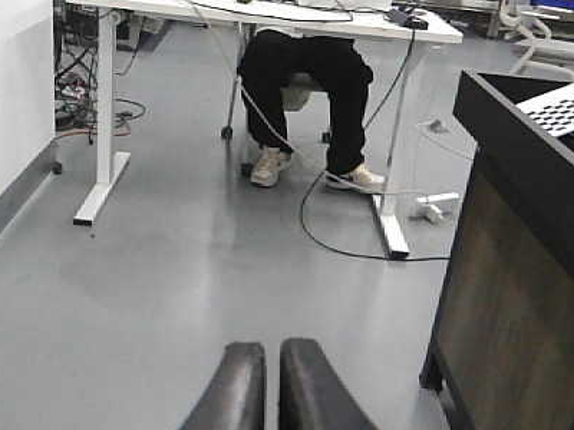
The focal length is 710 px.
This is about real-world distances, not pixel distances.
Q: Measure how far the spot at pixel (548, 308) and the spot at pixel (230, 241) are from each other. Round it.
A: about 1.3 m
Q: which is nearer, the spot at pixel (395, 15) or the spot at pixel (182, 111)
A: the spot at pixel (395, 15)
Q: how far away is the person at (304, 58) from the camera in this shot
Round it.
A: about 2.6 m
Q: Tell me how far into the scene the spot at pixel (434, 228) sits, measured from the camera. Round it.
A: about 2.6 m
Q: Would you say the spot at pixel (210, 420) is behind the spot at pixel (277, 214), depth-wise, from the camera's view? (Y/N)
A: N
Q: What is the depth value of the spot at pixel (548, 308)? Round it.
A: about 1.1 m
